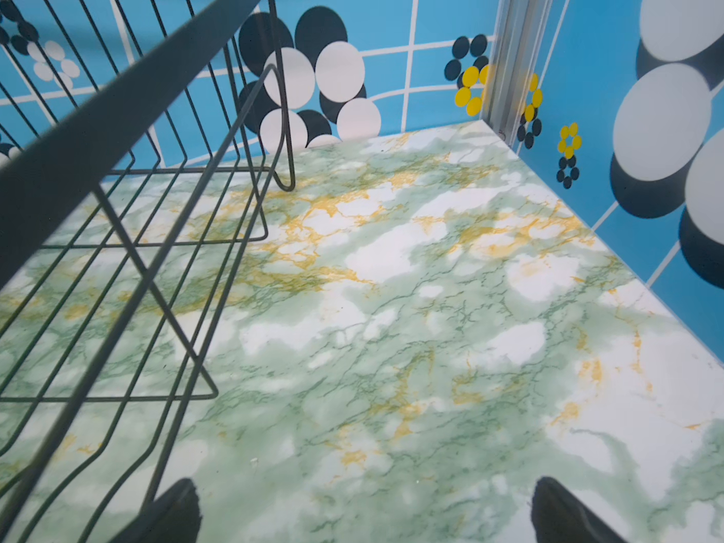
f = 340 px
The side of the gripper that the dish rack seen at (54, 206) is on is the left.
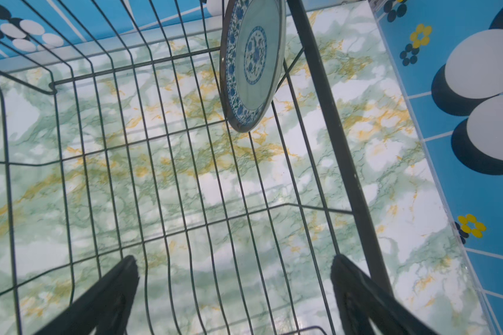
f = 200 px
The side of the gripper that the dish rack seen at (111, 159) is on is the left.
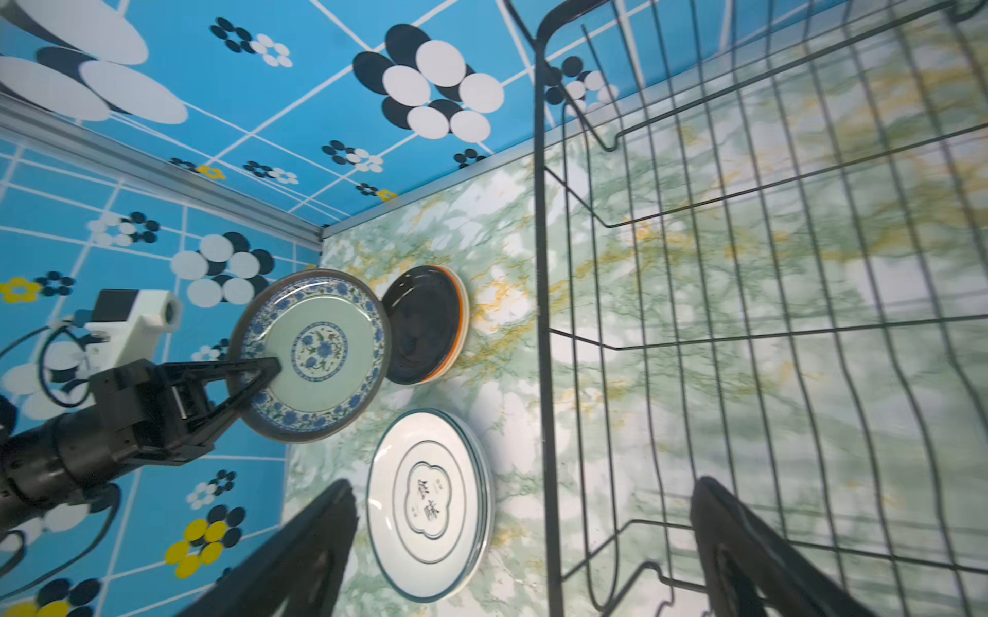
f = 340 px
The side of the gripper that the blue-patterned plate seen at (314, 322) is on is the left.
